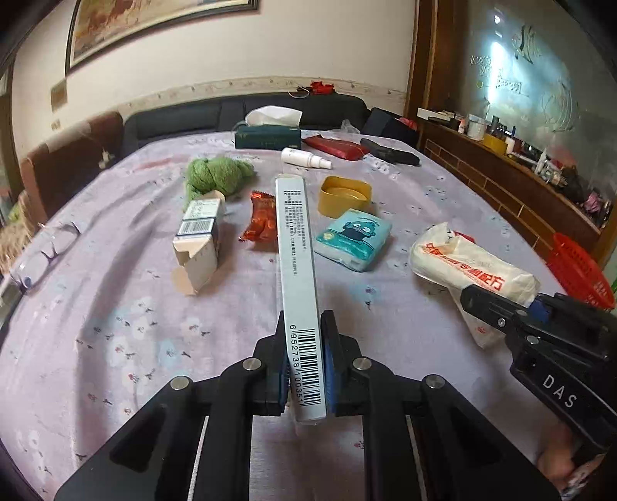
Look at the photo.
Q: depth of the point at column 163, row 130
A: about 124.3 cm
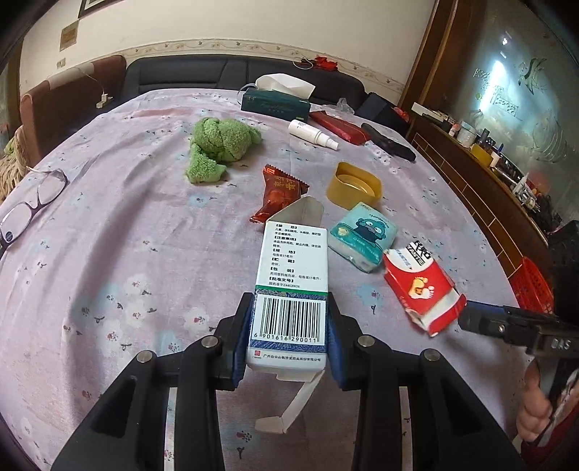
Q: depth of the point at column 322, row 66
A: about 120.7 cm
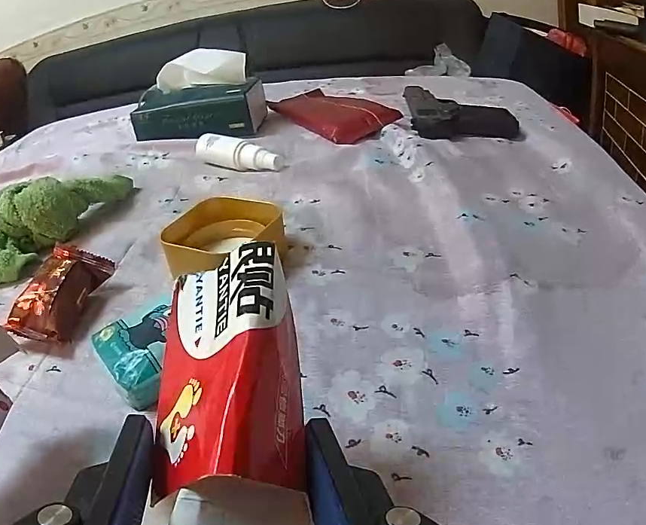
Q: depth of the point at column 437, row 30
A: about 136.0 cm
